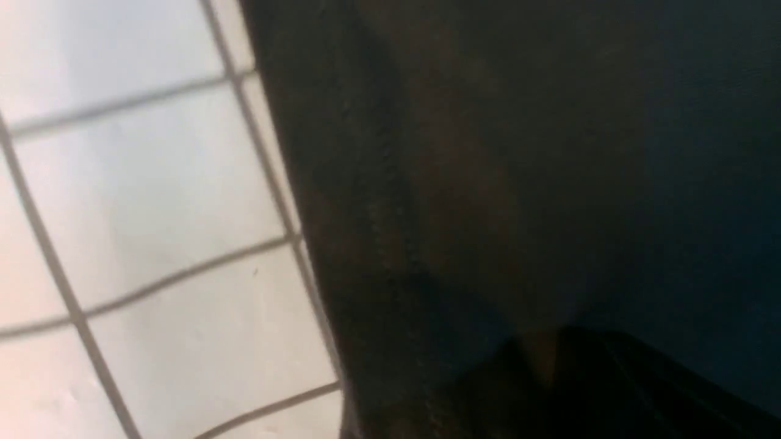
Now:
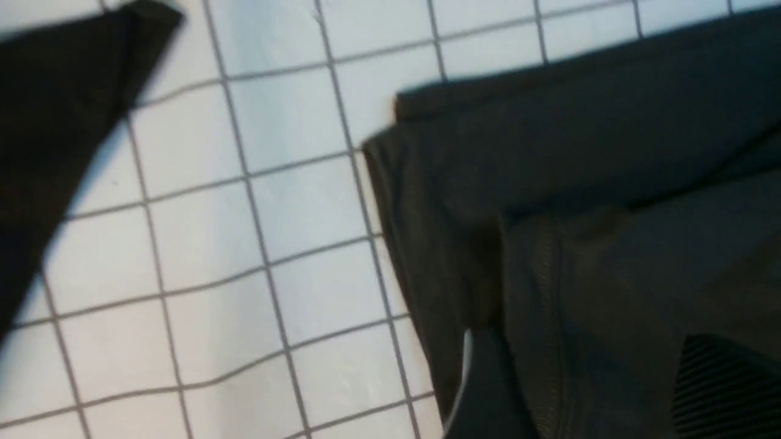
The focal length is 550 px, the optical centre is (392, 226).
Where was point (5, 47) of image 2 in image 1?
out of view
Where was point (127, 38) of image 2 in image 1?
out of view
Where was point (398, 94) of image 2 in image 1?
out of view
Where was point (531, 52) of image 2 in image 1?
out of view
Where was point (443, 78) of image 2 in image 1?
out of view
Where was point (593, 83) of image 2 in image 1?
out of view
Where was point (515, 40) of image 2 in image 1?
out of view
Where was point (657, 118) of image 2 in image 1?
out of view
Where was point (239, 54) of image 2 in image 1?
out of view
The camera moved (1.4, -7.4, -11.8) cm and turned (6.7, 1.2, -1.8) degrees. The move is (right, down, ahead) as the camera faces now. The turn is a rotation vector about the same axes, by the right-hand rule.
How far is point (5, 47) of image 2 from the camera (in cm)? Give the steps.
In image 1: out of view, so can't triangulate
Depth by eye ~ 20.3 cm
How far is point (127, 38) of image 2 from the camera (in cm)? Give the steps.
In image 1: out of view, so can't triangulate
Depth by eye ~ 20.8 cm
